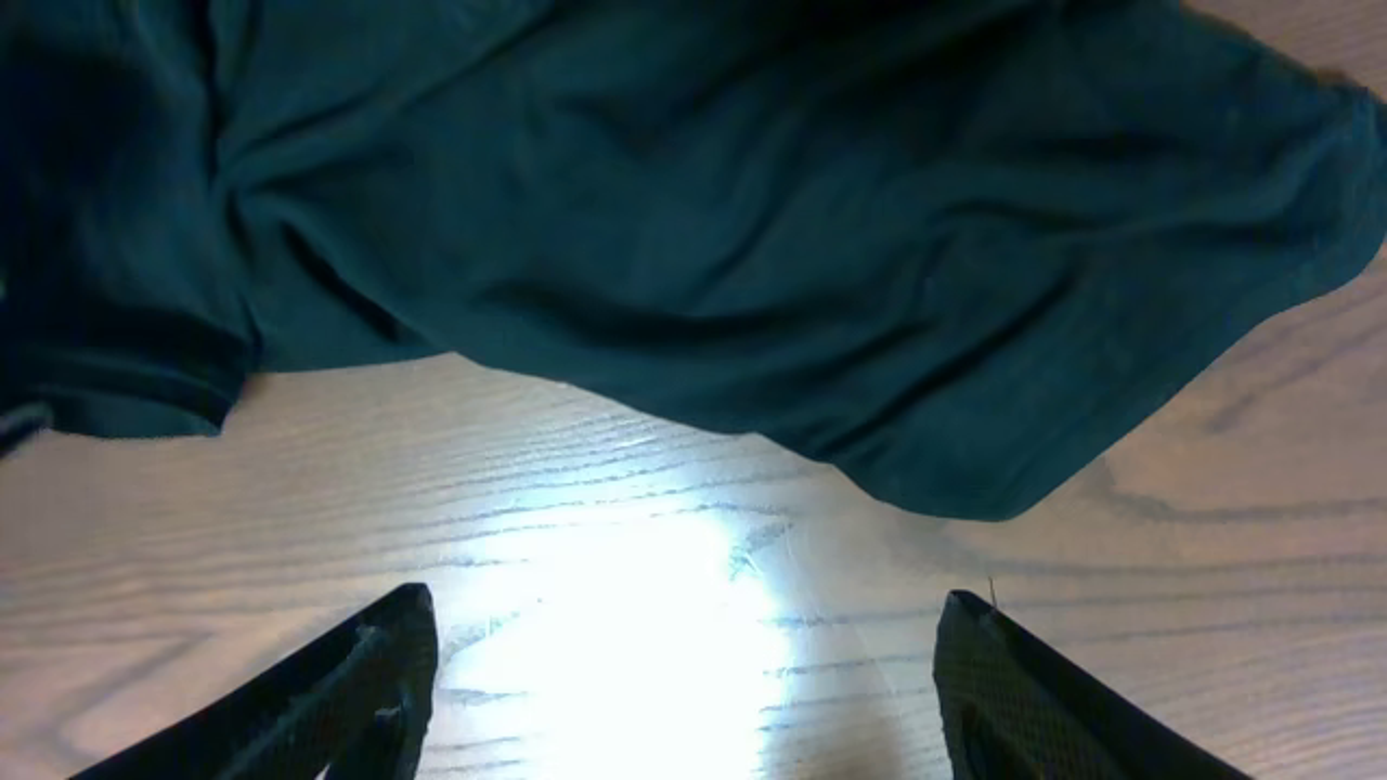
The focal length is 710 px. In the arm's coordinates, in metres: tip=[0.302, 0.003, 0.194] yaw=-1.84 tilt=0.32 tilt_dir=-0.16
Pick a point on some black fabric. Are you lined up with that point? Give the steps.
Black fabric: at (889, 230)
Where the gripper would land: (707, 419)
Error right in the picture: about 0.074 m
Error up in the picture: about 0.078 m
Picture right, in the arm's axes = (cos(yaw), sin(yaw)) = (cos(-1.84), sin(-1.84)) = (-0.266, -0.964)
Picture up, in the arm's axes = (-sin(yaw), cos(yaw)) = (0.964, -0.266)
Move = error right * picture right + error up * picture up = 0.074 * (-0.266, -0.964) + 0.078 * (0.964, -0.266) = (0.056, -0.092) m
Goal = tip + move = (0.302, 0.003) + (0.056, -0.092) = (0.358, -0.089) m
Length of the move = sqrt(0.056^2 + (-0.092)^2) = 0.108 m
Lined up (within 0.02 m)? 0.108 >= 0.02, so no
